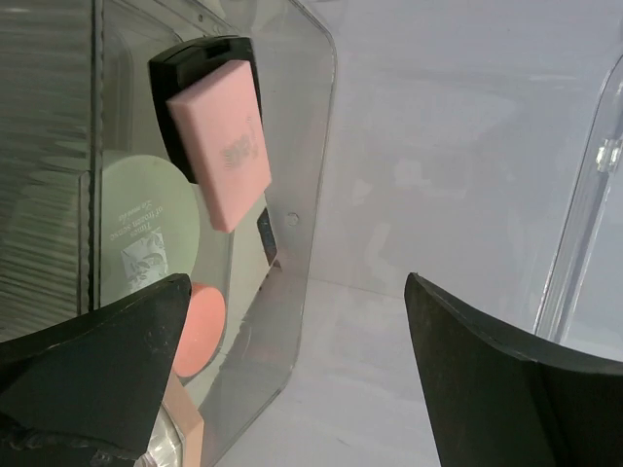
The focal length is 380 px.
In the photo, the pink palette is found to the left of the gripper.
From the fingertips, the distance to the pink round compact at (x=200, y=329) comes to 105 millimeters.
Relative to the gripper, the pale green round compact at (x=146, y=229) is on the left.
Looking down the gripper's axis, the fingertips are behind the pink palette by 73 millimeters.
